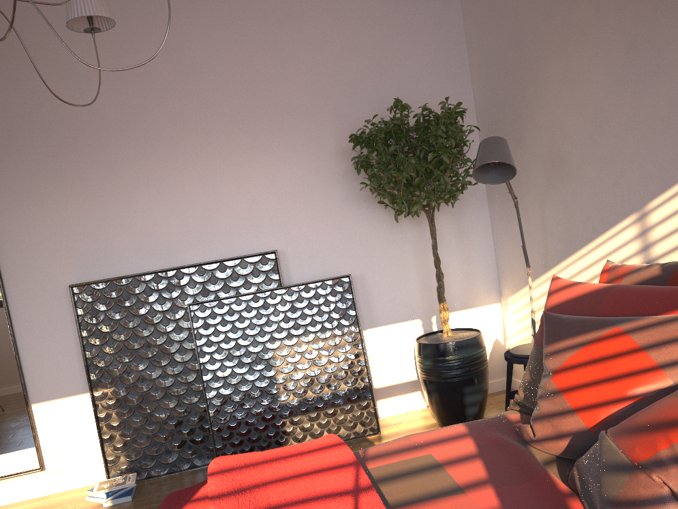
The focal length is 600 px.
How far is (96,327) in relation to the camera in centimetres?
358

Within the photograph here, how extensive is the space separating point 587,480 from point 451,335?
2.20 m

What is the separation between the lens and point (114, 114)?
3678mm

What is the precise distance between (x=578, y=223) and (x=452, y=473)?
1.87 m

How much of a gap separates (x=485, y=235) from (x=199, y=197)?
193cm

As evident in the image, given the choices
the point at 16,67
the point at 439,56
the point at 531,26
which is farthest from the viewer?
the point at 439,56

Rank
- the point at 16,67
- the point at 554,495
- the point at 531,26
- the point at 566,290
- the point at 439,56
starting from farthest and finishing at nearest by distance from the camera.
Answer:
the point at 439,56
the point at 16,67
the point at 531,26
the point at 566,290
the point at 554,495

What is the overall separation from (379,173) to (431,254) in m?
0.92

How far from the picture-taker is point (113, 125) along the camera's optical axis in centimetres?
368

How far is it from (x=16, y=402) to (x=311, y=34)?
290cm

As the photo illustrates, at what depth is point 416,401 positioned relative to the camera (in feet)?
13.4

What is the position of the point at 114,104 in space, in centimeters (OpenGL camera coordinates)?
(-135, 90, -368)

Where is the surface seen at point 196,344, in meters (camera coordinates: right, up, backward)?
(-0.86, -0.54, -3.61)

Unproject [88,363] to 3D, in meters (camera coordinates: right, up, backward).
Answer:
(-1.49, -0.65, -3.56)

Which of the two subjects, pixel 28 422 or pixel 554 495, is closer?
pixel 554 495

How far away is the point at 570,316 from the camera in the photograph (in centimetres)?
216

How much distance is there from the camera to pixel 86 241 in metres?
3.65

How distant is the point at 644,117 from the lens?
261 cm

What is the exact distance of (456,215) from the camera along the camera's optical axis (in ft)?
13.6

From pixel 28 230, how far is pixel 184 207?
2.98 ft

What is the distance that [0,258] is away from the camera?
3.56 meters

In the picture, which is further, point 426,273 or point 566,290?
point 426,273

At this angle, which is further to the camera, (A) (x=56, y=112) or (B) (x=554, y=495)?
(A) (x=56, y=112)
